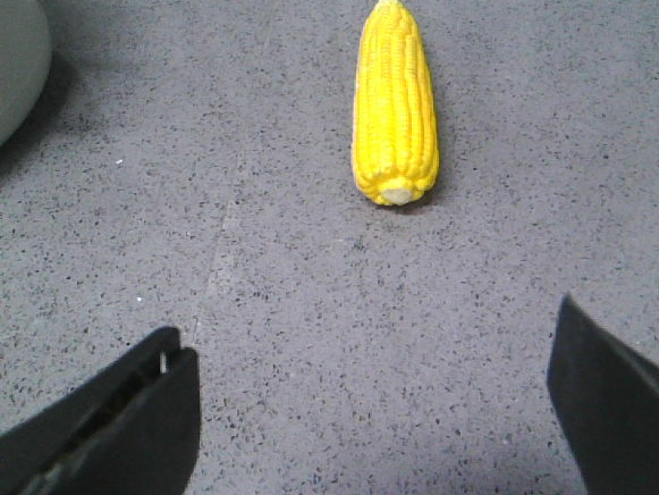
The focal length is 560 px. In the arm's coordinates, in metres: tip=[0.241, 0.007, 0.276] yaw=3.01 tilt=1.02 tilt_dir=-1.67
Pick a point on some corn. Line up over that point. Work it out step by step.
Corn: pixel (394, 151)
Spot straight below the gripper: below the picture
Offset right in the picture: about 0.009 m
Offset up in the picture: about 0.171 m
Picture right, in the arm's axes = (cos(yaw), sin(yaw)) = (cos(3.01), sin(3.01)) = (-0.991, 0.131)
Picture up, in the arm's axes = (-sin(yaw), cos(yaw)) = (-0.131, -0.991)
Move = offset right * picture right + offset up * picture up = 0.009 * (-0.991, 0.131) + 0.171 * (-0.131, -0.991) = (-0.031, -0.168) m
Target = tip + move = (0.241, 0.007) + (-0.031, -0.168) = (0.210, -0.161) m
Length of the move = sqrt((-0.031)^2 + (-0.168)^2) = 0.171 m
Lined up before moving (within 0.02 m)? 0.171 >= 0.02, so no
